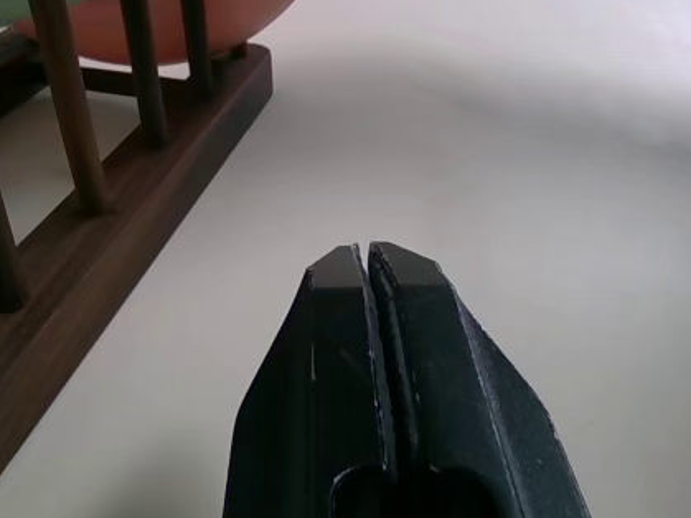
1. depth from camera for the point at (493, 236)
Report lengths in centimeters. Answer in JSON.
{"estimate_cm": 20.5}
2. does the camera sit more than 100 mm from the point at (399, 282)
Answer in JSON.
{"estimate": false}
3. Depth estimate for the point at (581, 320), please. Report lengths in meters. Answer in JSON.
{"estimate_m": 0.178}
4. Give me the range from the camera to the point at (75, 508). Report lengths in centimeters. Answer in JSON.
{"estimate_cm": 13.0}
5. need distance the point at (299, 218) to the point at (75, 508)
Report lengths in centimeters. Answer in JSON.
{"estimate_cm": 10.9}
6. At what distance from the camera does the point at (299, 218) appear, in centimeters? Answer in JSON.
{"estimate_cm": 21.0}
